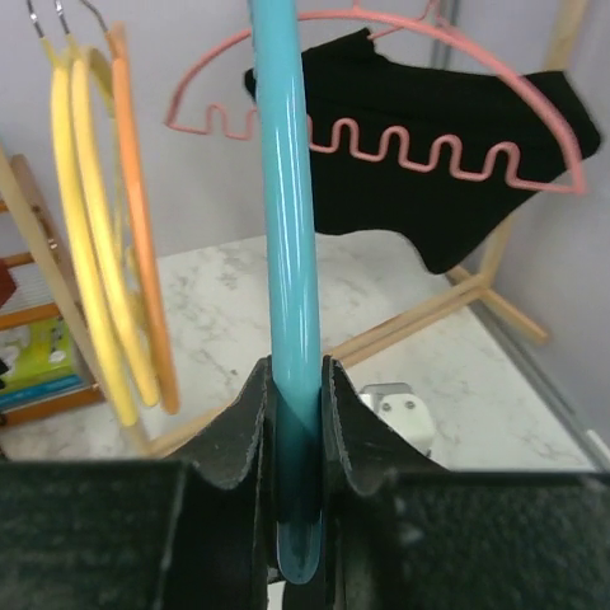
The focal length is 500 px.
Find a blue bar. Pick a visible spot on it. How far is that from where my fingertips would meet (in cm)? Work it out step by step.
Where the fingertips would meet: at (303, 369), depth: about 14.9 cm
Blue bar: at (278, 64), depth: about 11.1 cm
Ahead = object depth - fingertip depth = 11.1 - 14.9 = -3.8 cm
Right of the fingertips: about -0.5 cm
Down from the fingertips: about -7.3 cm
Distance = sqrt(ahead^2 + right^2 + down^2) = sqrt((-3.8)^2 + (-0.5)^2 + (-7.3)^2) = 8.2 cm
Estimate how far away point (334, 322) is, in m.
0.835
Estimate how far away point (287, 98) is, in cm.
11.1
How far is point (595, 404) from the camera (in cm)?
70.2
